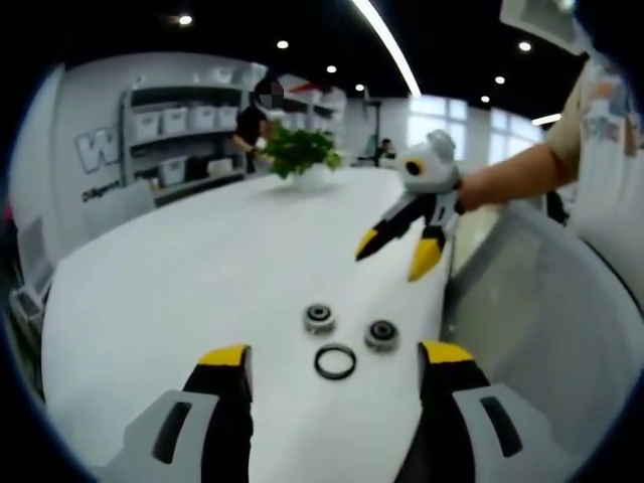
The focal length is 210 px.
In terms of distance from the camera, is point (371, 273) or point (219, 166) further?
point (219, 166)

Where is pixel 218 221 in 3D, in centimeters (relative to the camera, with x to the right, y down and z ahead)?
(-34.8, -7.8, 60.4)

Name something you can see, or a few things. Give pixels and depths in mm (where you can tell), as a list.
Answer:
- green plant (297, 153): 806 mm
- loose black rubber ring (334, 360)

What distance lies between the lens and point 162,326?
230 mm

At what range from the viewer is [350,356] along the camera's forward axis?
22.2 centimetres

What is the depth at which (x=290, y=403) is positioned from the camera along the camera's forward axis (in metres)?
0.168

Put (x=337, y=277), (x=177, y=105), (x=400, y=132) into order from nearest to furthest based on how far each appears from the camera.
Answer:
1. (x=337, y=277)
2. (x=177, y=105)
3. (x=400, y=132)

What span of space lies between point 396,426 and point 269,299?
0.244 metres

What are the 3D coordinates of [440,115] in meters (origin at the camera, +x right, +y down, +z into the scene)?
(2.482, -2.968, 3.697)

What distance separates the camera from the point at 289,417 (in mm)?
153

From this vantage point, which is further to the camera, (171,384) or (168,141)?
(168,141)

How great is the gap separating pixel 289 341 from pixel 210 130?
7.318 ft

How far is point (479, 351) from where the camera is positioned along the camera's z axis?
197 millimetres

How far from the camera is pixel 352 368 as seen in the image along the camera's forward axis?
8.00 inches

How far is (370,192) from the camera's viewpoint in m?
0.931

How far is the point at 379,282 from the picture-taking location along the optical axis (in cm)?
35.0

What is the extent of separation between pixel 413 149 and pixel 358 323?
23.6 centimetres
